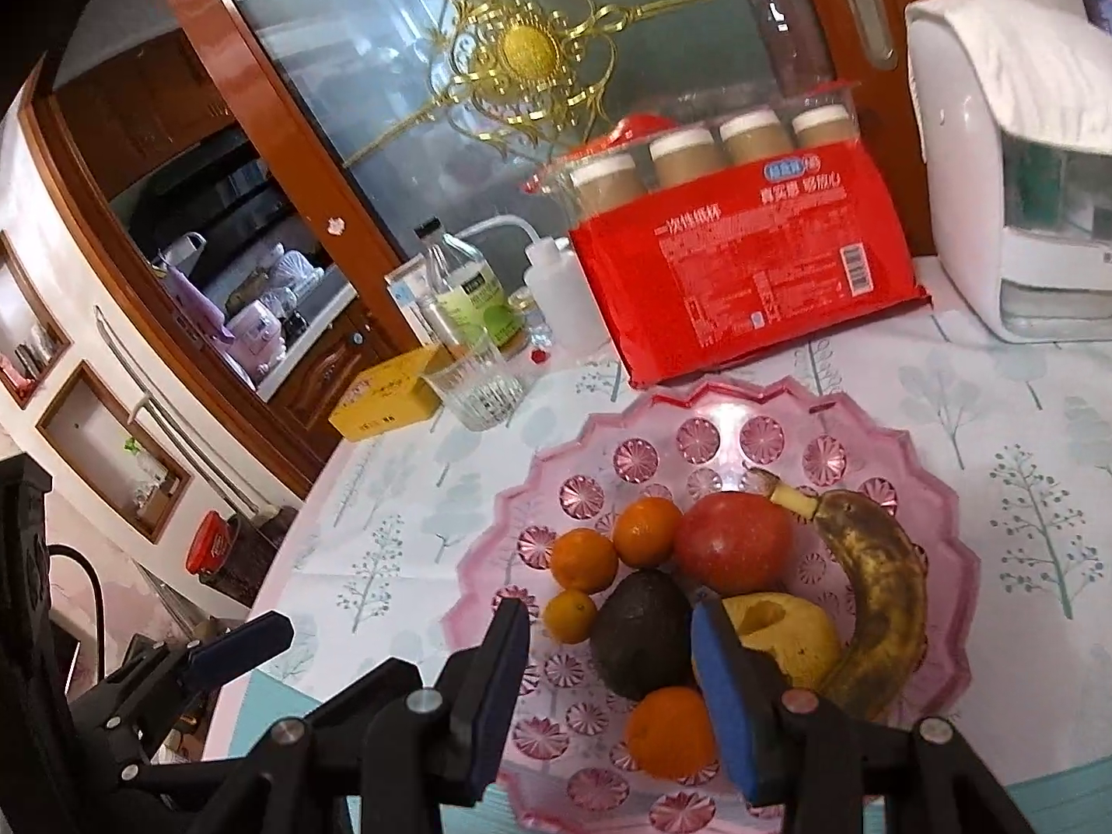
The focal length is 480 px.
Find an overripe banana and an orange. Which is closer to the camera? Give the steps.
Overripe banana: at (865, 538), depth ≈ 19.5 cm
Orange: at (645, 531), depth ≈ 27.1 cm
Depths: 19.5 < 27.1
Closer to the camera: overripe banana
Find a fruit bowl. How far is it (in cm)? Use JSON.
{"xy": [571, 780], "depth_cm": 19.6}
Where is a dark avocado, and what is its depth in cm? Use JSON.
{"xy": [640, 632], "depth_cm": 22.8}
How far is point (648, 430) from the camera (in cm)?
31.4
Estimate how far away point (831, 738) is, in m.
0.065
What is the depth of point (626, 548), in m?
0.275
